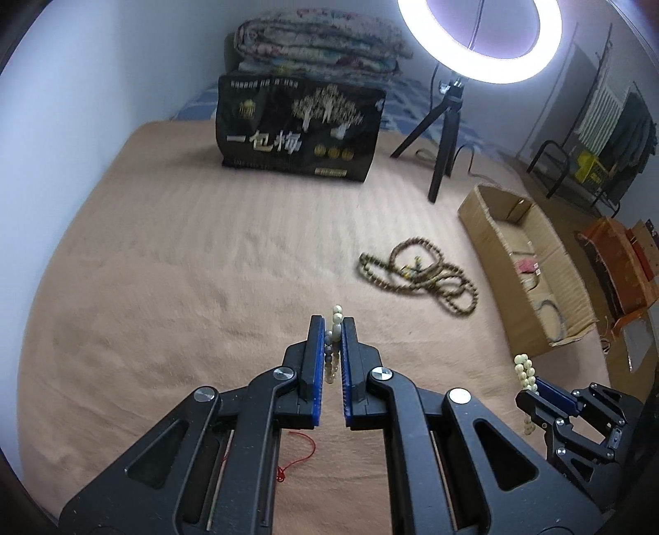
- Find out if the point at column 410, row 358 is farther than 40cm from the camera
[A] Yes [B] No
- B
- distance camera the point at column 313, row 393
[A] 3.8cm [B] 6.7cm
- B
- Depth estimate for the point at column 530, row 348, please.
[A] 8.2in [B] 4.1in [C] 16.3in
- A
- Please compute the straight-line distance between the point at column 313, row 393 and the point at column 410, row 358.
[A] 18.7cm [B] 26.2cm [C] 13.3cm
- A
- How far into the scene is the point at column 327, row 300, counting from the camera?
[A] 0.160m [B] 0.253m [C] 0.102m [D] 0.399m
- B
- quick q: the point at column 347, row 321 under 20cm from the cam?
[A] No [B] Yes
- B
